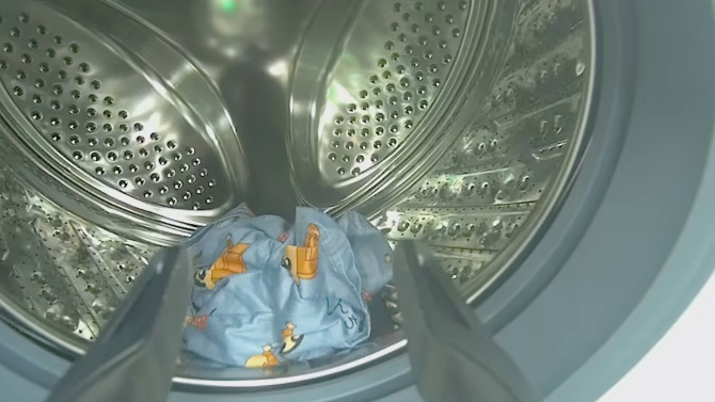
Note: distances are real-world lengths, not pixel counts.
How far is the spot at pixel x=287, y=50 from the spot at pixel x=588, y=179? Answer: 31.1 centimeters
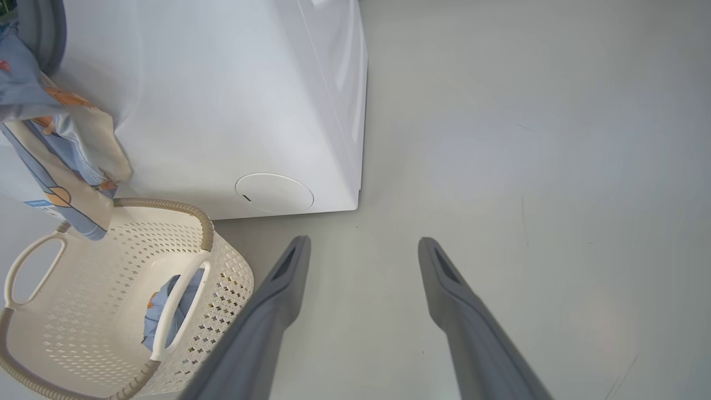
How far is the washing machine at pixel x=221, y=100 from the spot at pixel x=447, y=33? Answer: 61.0 centimeters
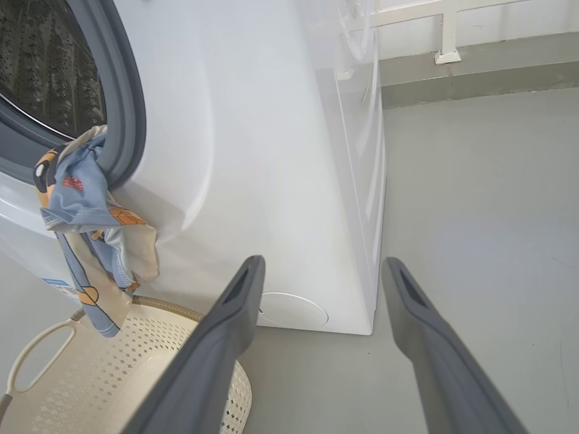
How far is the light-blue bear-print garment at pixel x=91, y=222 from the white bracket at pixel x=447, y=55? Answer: 97.3 centimeters
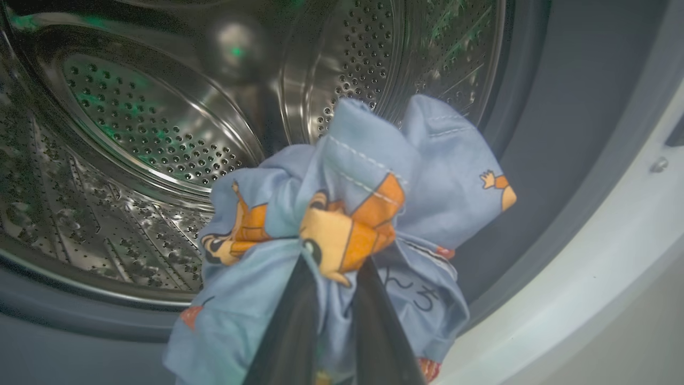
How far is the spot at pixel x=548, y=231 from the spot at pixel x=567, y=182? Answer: 2.6 centimeters
